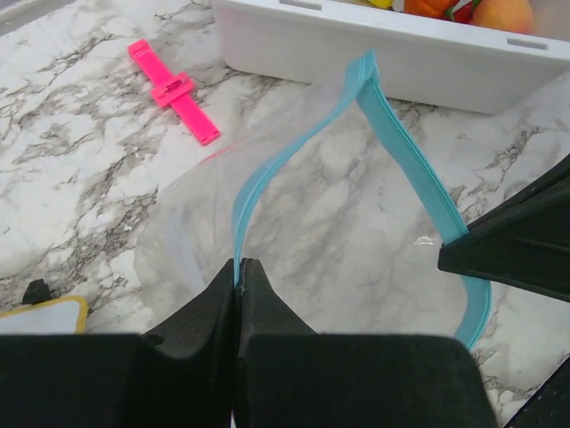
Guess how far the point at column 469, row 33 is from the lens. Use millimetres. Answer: Looks like 354 mm.
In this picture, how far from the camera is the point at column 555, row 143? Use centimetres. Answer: Around 51 cm.
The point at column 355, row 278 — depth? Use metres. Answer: 0.42 m, roughly.
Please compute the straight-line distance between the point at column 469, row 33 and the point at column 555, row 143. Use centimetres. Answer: Around 25 cm, point to point.
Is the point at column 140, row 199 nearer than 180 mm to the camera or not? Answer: No.
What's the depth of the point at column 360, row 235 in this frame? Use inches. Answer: The camera is 17 in from the point at column 360, row 235.
